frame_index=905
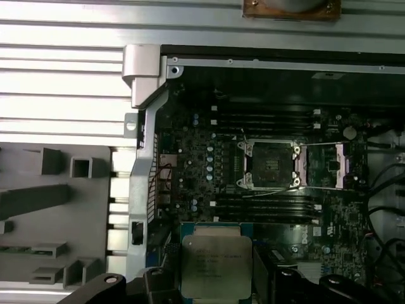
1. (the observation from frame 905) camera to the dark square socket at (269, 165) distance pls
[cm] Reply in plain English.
It's 36.6 cm away.
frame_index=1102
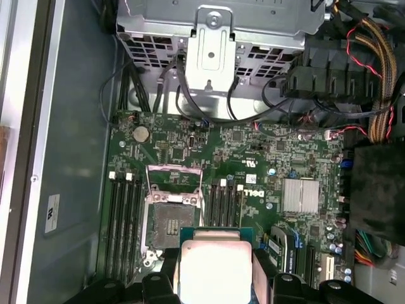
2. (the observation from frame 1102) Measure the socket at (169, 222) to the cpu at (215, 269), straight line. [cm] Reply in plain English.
17.7 cm
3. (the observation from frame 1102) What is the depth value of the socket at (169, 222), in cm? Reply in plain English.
It's about 31.5 cm away.
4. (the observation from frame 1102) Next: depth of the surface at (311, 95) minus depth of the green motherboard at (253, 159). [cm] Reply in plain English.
Approximately -5.5 cm.
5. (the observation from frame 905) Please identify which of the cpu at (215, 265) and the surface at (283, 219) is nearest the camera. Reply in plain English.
Going with the cpu at (215, 265).
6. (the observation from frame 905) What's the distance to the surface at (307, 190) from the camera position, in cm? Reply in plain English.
36.6 cm or so.
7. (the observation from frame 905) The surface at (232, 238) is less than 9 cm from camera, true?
No
